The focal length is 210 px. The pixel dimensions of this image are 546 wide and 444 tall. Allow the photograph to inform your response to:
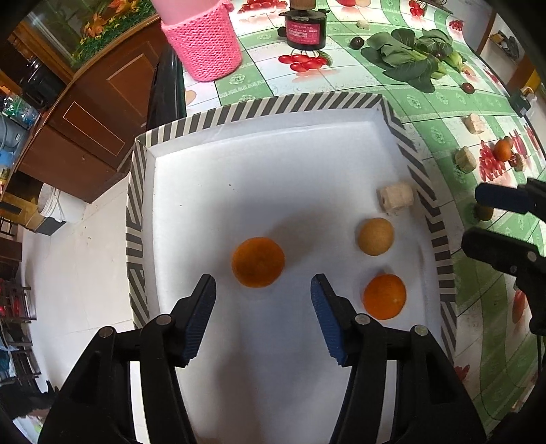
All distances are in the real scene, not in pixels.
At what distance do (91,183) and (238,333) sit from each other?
144.9 cm

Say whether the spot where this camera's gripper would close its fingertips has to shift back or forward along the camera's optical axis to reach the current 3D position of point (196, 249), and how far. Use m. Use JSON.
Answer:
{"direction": "forward", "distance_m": 0.024}

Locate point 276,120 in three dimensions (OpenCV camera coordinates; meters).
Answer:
(0.011, -0.088, 0.163)

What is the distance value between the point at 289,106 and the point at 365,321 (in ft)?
0.515

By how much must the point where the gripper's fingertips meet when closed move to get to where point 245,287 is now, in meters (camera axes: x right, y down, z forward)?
(-0.012, 0.010, 0.015)

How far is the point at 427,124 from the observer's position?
16.3 cm

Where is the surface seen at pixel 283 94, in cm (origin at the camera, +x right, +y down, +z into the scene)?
(2.2, -14.1, 19.6)

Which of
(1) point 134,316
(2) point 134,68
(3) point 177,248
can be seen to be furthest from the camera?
(2) point 134,68

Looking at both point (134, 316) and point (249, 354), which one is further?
point (249, 354)

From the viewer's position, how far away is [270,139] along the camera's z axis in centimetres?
17.3

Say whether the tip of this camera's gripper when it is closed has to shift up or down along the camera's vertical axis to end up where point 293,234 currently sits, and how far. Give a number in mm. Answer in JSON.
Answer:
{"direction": "up", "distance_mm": 28}

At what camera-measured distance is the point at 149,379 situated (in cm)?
4.4

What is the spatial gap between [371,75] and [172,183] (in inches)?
10.33

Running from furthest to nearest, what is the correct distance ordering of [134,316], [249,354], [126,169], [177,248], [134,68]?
1. [126,169]
2. [134,68]
3. [177,248]
4. [249,354]
5. [134,316]

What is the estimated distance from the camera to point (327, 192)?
0.157 m

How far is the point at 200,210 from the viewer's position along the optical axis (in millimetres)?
162

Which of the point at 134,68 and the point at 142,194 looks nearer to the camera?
the point at 142,194

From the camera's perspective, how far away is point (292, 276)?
14.4 cm

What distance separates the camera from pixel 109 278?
0.988m

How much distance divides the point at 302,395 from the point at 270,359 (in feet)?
0.141

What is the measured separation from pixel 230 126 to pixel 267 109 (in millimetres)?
34

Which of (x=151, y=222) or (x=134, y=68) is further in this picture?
(x=134, y=68)

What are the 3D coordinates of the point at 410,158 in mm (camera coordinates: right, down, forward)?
(118, -52, 133)

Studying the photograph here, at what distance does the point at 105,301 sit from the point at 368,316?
1.406 m

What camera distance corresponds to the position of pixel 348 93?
0.139 meters

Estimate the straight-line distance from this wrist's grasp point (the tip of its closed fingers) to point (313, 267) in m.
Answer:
0.039

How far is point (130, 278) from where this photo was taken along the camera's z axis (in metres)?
0.118
